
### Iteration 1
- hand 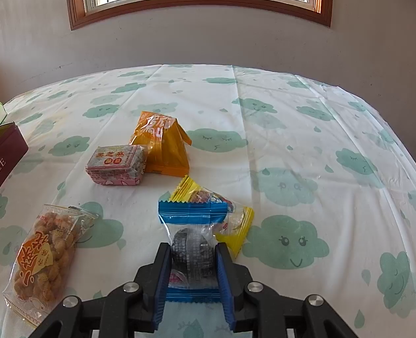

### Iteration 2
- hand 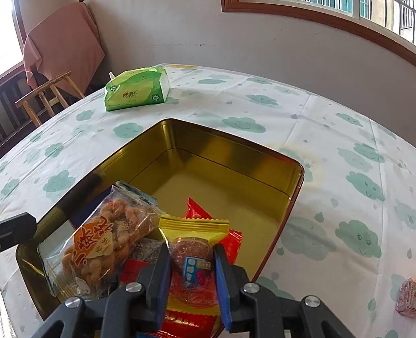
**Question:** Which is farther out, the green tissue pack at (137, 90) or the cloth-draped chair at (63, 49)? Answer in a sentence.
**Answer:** My answer is the cloth-draped chair.

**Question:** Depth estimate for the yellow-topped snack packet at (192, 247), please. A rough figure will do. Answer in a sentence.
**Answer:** It's about 103mm away.

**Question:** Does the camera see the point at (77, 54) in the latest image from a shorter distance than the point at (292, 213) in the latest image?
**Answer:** nope

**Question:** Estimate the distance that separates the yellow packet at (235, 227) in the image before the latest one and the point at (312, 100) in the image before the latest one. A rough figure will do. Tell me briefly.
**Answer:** Around 330mm.

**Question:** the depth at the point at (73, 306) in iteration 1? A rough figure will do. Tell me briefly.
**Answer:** About 51mm from the camera.

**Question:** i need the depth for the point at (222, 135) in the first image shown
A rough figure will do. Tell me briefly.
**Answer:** Depth: 227mm.

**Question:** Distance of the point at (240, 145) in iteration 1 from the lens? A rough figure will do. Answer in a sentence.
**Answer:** The point at (240, 145) in iteration 1 sits about 214mm away.

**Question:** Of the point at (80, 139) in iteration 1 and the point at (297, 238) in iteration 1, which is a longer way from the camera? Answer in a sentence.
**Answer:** My answer is the point at (80, 139) in iteration 1.

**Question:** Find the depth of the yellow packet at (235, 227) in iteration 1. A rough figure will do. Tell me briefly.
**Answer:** Looks like 130mm.

